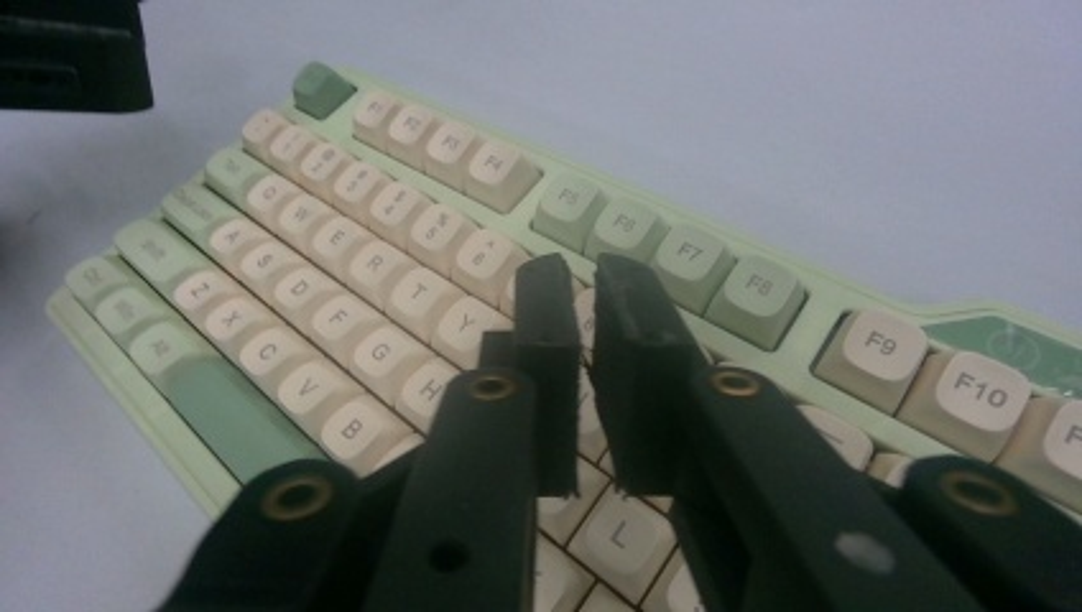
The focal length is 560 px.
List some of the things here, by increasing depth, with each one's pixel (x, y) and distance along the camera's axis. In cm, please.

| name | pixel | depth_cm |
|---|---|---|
| black plastic part | [1016, 552] | 5.7 |
| black plastic part | [302, 536] | 5.8 |
| green and cream keyboard | [317, 286] | 16.2 |

